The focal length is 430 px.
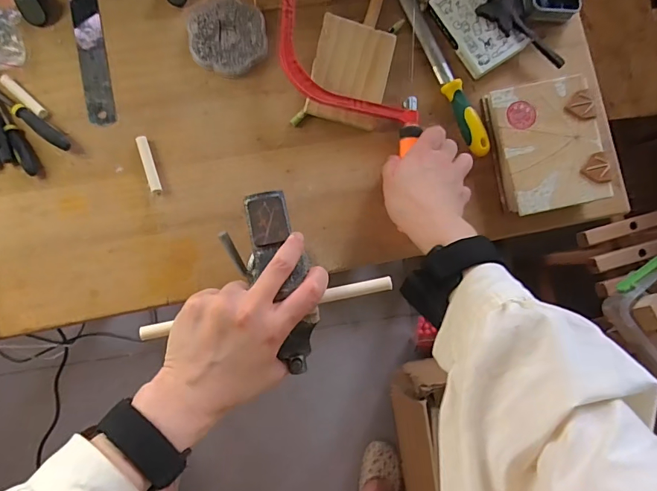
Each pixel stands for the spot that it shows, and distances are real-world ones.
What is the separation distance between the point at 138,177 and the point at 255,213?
0.475 feet

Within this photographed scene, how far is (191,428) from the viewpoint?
281 millimetres

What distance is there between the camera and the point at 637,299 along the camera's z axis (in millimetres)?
644

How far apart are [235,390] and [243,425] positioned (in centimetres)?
80.9

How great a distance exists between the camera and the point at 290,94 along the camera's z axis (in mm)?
434

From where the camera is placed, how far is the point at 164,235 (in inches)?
16.29

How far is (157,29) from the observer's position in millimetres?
428

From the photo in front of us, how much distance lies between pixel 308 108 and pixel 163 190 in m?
0.16

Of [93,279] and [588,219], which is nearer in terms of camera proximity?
[93,279]

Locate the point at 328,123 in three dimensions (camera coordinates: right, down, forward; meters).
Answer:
(0.000, -0.125, 0.436)

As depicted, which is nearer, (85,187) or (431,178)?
(431,178)

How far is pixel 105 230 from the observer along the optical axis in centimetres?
40.5

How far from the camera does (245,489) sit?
993mm

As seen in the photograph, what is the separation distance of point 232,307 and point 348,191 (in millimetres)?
192

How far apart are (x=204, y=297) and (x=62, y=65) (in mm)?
296

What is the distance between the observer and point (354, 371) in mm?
1040

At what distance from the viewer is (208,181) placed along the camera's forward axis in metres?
0.42

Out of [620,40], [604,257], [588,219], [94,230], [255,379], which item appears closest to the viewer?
[255,379]

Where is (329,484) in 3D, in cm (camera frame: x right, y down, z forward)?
(0.3, 56.2, 100.1)

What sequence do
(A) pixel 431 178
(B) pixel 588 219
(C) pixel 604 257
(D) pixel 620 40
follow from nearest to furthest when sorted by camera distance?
(A) pixel 431 178, (B) pixel 588 219, (C) pixel 604 257, (D) pixel 620 40

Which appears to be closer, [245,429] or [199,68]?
[199,68]

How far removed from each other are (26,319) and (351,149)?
0.35 m

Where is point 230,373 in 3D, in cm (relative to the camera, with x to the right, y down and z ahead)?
(-6.8, 8.9, 29.6)
